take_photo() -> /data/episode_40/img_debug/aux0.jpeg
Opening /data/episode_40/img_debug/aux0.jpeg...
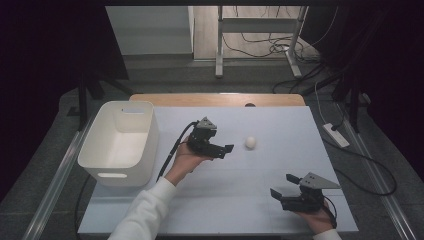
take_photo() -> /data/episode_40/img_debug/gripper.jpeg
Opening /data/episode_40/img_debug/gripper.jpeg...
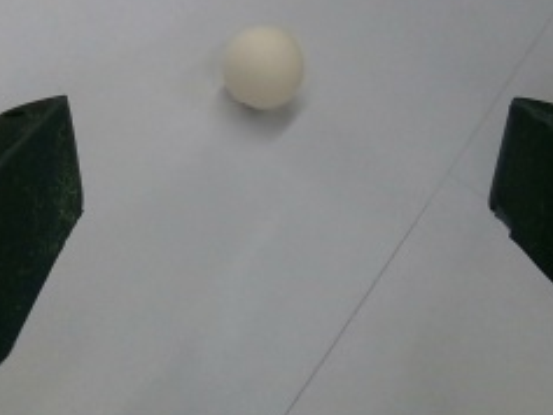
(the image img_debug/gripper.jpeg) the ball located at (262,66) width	40 mm
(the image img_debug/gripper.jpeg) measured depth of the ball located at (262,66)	231 mm
